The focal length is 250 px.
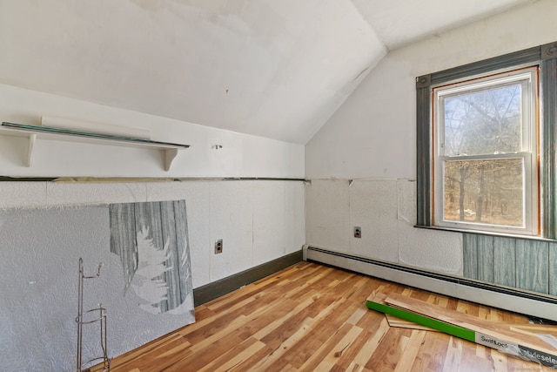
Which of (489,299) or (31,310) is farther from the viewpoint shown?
(489,299)

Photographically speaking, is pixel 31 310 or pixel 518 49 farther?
pixel 518 49

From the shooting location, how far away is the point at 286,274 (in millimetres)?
2762

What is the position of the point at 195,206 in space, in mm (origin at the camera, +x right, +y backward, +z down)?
(-698, -2059, 175)

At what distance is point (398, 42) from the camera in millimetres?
2436

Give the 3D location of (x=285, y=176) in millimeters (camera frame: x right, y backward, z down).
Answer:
(91, -3008, -117)

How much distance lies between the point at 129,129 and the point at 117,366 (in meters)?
1.40

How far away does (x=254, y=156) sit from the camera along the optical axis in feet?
8.62

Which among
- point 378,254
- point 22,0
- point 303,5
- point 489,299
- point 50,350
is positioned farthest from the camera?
point 378,254

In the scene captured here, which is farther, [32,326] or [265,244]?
[265,244]

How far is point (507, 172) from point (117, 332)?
10.2ft

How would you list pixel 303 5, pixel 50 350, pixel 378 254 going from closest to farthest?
pixel 50 350 → pixel 303 5 → pixel 378 254

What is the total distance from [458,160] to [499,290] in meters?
1.13

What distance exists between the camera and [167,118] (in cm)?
188

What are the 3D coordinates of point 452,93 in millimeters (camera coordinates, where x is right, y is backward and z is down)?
(1641, -2318, -872)

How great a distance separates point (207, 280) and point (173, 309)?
1.33 ft

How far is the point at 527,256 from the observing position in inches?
75.9

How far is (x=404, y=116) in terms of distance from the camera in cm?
249

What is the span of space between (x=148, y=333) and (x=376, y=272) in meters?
2.17

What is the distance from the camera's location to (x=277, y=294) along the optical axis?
227 cm

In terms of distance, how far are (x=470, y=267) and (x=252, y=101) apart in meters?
2.42

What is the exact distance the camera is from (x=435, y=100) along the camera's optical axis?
2.37 metres

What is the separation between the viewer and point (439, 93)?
2361 millimetres
